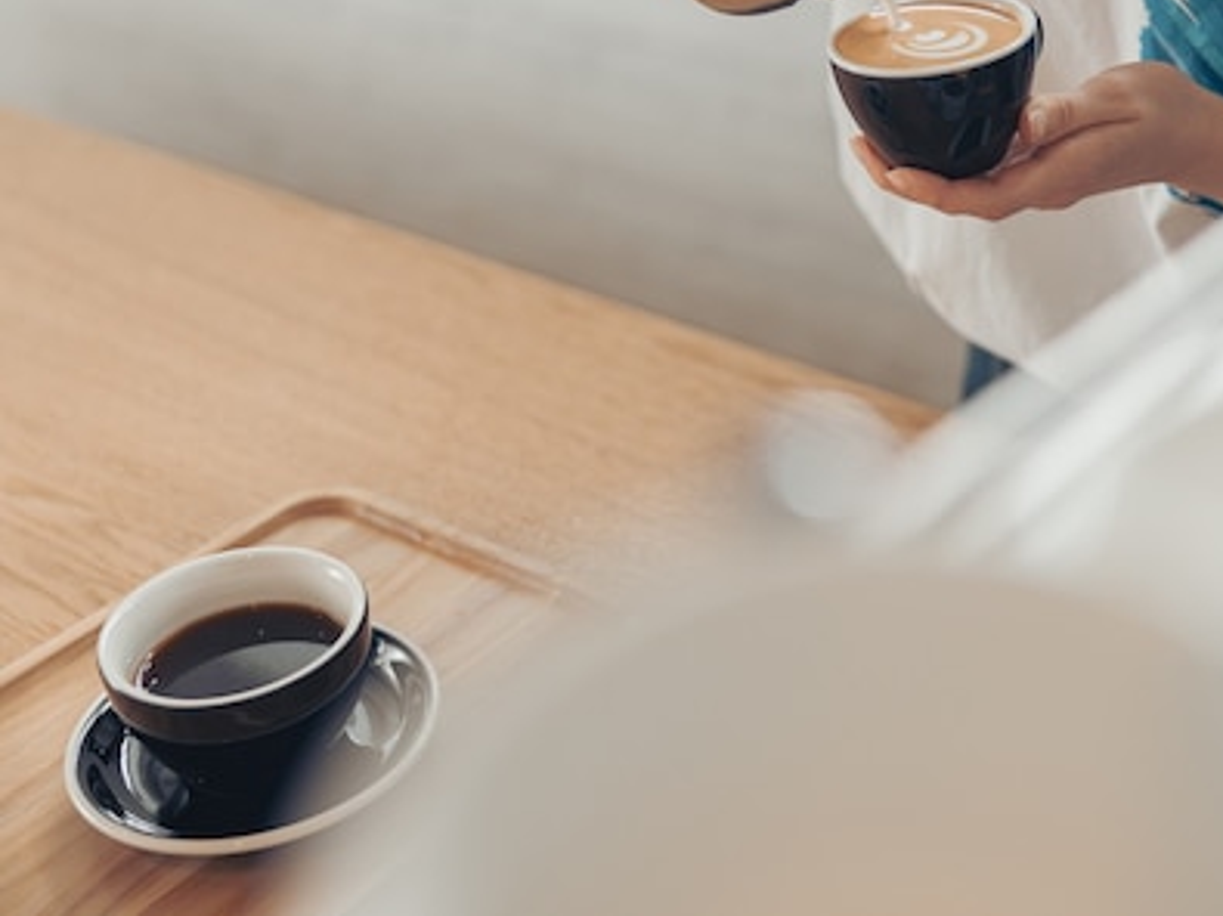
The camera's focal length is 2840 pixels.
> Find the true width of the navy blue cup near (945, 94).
That'd be about 8.3 centimetres.
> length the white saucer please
Probably 13.8 centimetres.
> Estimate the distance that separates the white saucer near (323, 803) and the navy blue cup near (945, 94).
38.0 centimetres or so.
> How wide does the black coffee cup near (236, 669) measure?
I'd say 8.8 centimetres.
